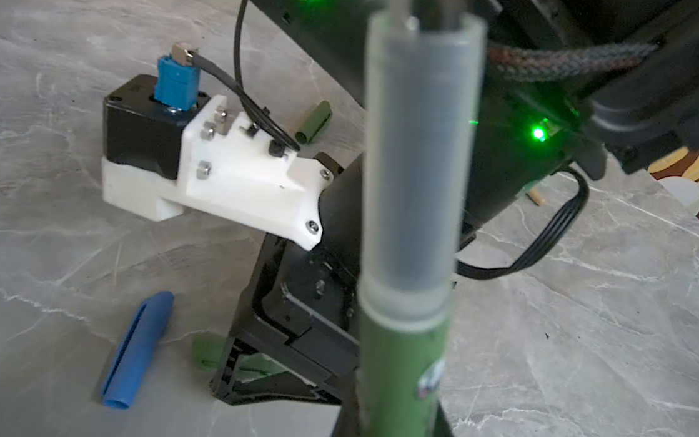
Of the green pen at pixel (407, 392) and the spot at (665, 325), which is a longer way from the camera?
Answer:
The spot at (665, 325) is the more distant one.
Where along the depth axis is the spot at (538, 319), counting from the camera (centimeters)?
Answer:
Approximately 34.9cm.
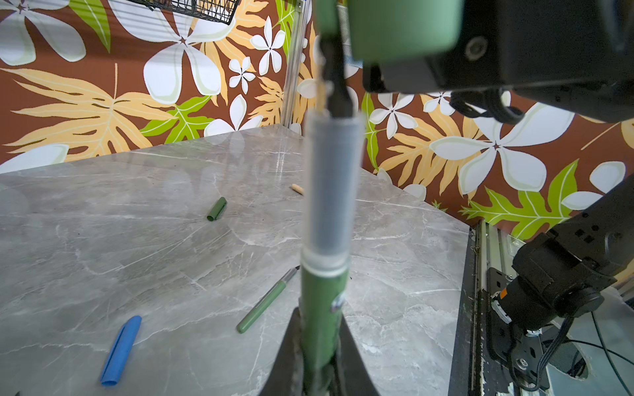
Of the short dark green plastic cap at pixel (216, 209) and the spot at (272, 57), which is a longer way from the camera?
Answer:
The spot at (272, 57) is the more distant one.
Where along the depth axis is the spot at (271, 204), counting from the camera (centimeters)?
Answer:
Approximately 47.0cm.
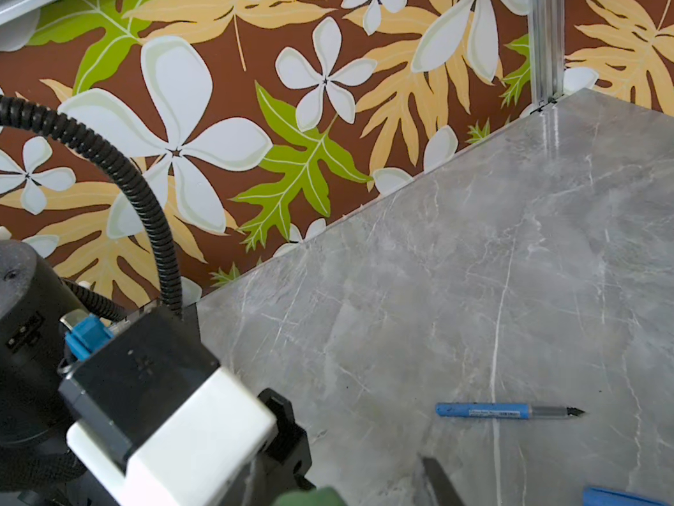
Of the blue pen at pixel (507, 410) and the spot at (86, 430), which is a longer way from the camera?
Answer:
The blue pen at pixel (507, 410) is the more distant one.
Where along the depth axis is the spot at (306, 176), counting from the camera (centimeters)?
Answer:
Approximately 68.4cm.
